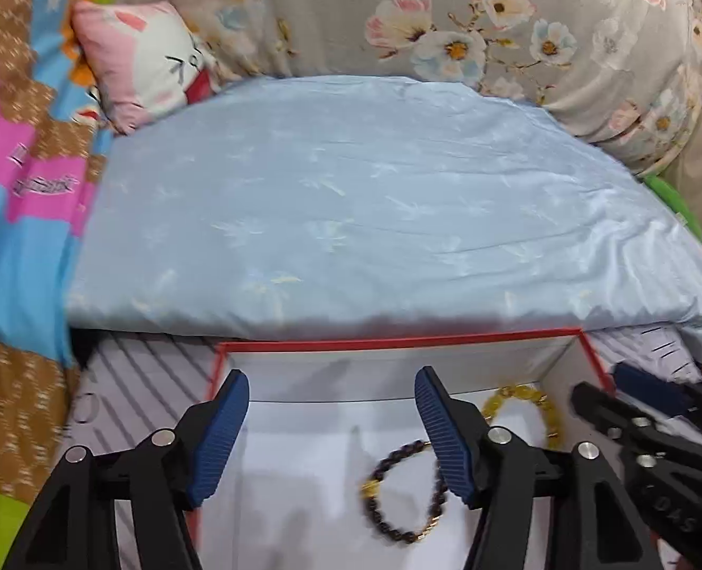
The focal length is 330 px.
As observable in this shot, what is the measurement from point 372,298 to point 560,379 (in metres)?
0.15

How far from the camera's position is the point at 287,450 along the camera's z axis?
0.18 metres

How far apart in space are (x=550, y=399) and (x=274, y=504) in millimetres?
206

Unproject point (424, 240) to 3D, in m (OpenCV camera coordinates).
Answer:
(0.065, -0.040, 0.282)

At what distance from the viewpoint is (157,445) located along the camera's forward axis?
64 millimetres

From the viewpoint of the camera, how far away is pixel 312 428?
18.9 cm

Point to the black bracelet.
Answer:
(404,493)

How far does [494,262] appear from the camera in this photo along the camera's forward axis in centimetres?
26.8

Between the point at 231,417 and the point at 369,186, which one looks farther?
the point at 369,186

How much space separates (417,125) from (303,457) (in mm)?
581

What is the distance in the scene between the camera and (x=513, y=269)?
263 mm

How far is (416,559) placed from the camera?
130 mm

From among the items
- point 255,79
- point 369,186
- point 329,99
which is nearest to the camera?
point 369,186

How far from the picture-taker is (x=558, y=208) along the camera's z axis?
37.3 cm

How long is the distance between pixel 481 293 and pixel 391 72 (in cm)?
81.5

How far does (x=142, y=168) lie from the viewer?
355 mm

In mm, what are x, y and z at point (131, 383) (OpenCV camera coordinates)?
(-159, 72, 190)

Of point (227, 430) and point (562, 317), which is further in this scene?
point (562, 317)
